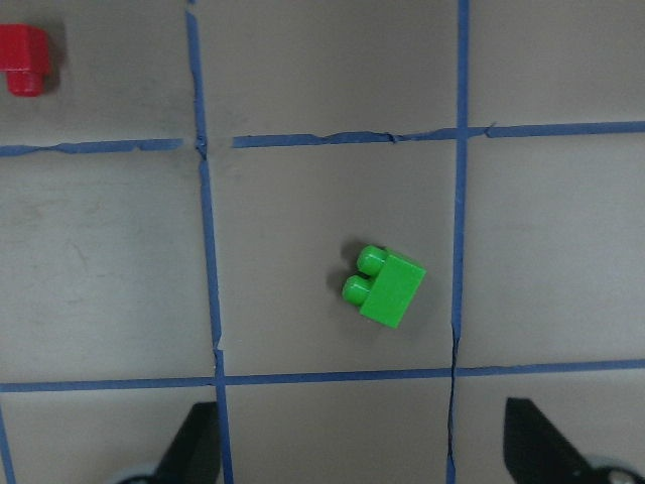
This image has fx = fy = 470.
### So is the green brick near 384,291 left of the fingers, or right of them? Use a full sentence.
With the gripper as reference, the green brick near 384,291 sits to the right.

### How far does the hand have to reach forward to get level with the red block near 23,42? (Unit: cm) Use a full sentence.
Looking down the gripper's axis, the fingertips are behind the red block near 23,42 by 24 cm.

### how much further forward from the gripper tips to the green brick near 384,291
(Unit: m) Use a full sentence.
Projected onto the approach axis, the distance from the fingertips to the green brick near 384,291 comes to 0.27 m.

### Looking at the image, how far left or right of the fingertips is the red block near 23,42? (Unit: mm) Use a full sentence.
Taken left-right from the claw, the red block near 23,42 is located 262 mm left.

